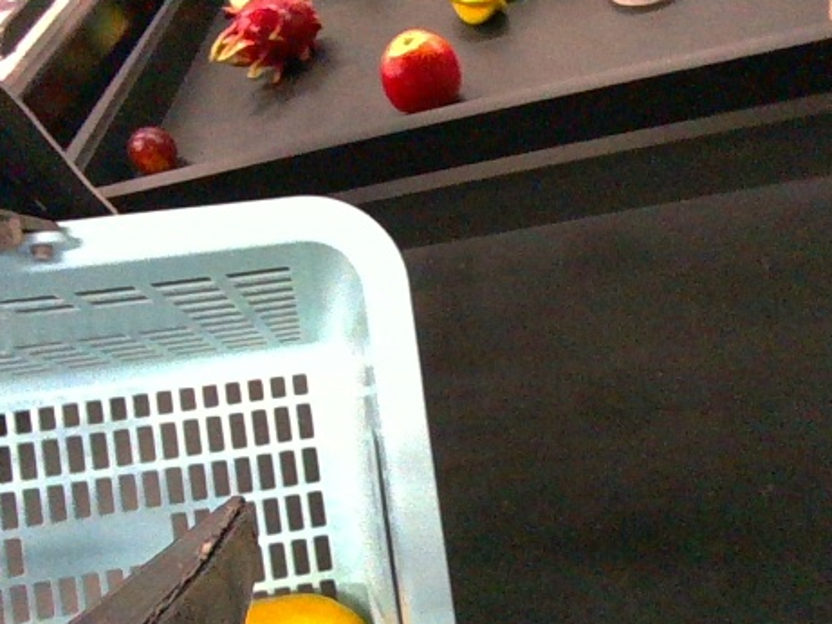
**Question:** How far is the basket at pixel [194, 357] from where the fingertips are?
(A) 3.87 meters
(B) 0.37 meters
(C) 1.78 meters
(D) 0.81 meters
**Answer:** B

